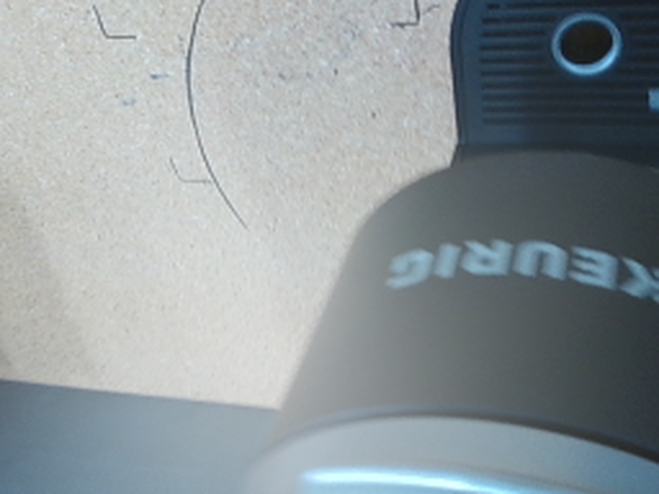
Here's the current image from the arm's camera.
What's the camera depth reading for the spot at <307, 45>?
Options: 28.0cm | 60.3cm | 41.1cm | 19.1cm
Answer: 41.1cm
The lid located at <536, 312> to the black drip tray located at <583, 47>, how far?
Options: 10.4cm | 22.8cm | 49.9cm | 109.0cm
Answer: 22.8cm
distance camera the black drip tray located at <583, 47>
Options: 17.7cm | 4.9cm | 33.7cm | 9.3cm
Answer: 33.7cm
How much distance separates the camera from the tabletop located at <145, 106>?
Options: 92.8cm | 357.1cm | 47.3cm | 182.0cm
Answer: 47.3cm
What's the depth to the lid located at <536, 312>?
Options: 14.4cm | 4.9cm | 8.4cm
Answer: 14.4cm
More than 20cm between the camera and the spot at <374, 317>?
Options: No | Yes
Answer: No
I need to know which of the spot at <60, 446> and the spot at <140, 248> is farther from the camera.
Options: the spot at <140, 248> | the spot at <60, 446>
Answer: the spot at <60, 446>
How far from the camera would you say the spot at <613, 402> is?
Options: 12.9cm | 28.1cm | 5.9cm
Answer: 12.9cm
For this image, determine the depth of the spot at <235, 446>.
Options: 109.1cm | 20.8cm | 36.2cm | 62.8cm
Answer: 62.8cm
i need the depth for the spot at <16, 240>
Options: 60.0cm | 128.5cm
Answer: 60.0cm
